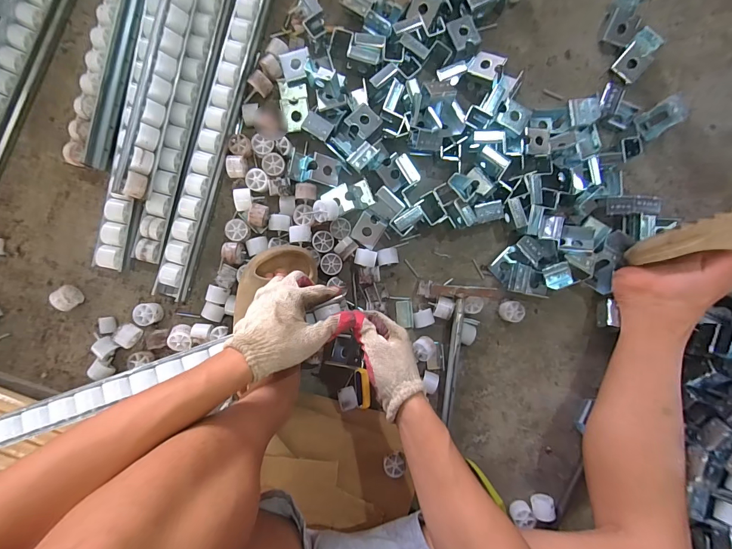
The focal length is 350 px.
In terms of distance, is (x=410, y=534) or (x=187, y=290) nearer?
(x=410, y=534)

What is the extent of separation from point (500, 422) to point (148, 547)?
53.7cm

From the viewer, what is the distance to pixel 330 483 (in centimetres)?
55.0

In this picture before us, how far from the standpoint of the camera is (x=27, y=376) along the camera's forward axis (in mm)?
569

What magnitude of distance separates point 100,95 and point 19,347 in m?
0.420

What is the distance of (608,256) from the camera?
58.3 centimetres

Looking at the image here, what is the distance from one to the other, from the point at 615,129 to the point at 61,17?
93.2 centimetres

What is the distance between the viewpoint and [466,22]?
567 millimetres

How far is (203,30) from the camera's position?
0.540m

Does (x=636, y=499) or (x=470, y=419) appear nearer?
(x=636, y=499)

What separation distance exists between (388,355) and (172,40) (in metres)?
0.546

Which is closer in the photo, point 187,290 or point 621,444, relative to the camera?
point 621,444

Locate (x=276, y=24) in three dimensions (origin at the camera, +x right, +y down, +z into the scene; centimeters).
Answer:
(-15.2, -42.6, 60.0)

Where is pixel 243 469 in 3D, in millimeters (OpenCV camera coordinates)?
(-111, 177, 318)

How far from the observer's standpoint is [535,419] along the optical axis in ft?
1.984

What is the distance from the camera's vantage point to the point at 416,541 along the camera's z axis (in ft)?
1.537

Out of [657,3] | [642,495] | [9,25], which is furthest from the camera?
[657,3]

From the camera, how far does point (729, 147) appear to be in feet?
2.077

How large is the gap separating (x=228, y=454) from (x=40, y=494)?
0.127 metres

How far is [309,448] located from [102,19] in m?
0.726

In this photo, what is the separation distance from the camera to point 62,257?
22.36 inches

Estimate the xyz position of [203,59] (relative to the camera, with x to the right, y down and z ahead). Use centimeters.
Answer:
(-25.2, -33.3, 54.7)

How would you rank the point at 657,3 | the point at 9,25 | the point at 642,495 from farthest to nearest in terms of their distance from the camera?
the point at 657,3
the point at 9,25
the point at 642,495
